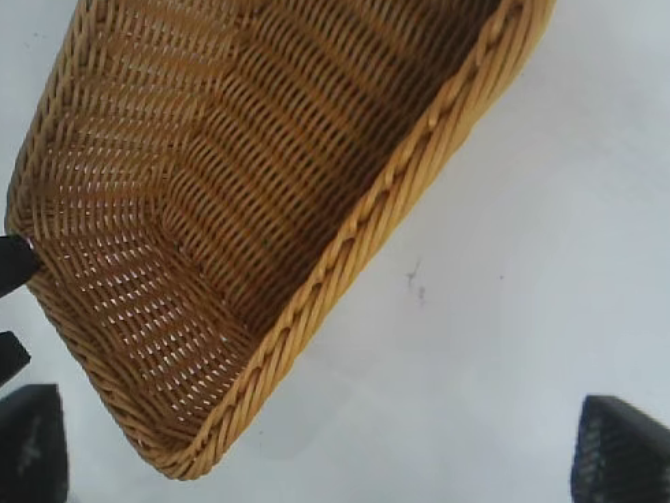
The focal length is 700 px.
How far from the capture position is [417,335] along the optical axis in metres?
0.34

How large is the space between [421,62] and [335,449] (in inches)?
8.26

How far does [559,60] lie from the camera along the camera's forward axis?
0.28m

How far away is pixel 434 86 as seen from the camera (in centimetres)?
30.4

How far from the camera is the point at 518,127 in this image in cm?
29.1

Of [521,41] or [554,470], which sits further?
[554,470]

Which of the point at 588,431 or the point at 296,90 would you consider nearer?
the point at 588,431

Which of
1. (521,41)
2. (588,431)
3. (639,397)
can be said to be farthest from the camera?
(639,397)

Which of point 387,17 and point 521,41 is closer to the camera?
point 521,41

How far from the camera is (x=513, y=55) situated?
0.711 feet

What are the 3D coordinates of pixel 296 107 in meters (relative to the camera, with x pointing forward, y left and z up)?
(0.347, 0.020, 0.073)

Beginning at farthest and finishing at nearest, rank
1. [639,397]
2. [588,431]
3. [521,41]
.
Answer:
[639,397] → [521,41] → [588,431]

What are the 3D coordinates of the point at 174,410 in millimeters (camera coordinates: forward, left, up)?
(325, 77, -77)

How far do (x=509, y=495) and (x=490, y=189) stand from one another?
0.14 meters

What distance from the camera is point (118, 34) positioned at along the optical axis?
321mm

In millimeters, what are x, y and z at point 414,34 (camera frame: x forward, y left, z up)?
(307, -35, 96)

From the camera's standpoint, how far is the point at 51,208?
1.197ft

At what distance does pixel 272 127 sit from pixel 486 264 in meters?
0.13

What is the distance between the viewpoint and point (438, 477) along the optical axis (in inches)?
13.48

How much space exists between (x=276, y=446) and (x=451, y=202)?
0.614 feet

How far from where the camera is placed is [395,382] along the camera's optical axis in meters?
0.35

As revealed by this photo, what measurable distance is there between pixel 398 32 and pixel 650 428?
24.4cm

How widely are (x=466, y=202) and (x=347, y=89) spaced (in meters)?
0.08
